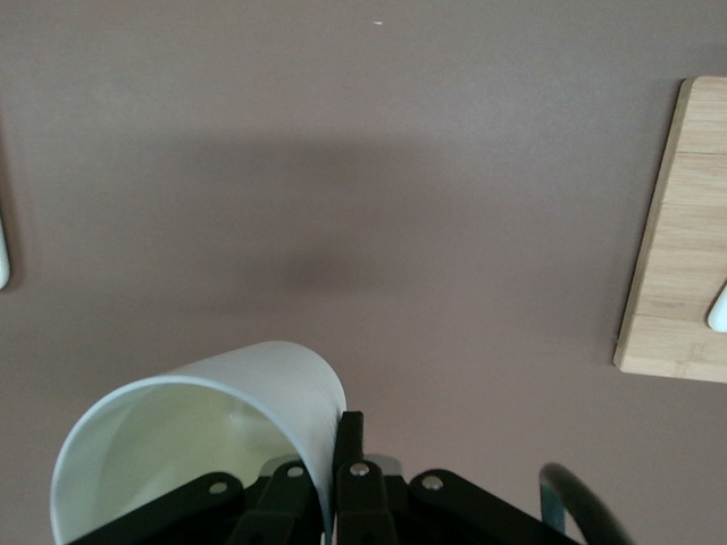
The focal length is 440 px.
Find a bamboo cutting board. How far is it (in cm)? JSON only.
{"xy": [667, 340], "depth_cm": 36.5}
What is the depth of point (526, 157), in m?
0.35
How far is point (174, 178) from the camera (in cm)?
38.8
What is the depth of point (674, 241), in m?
0.34
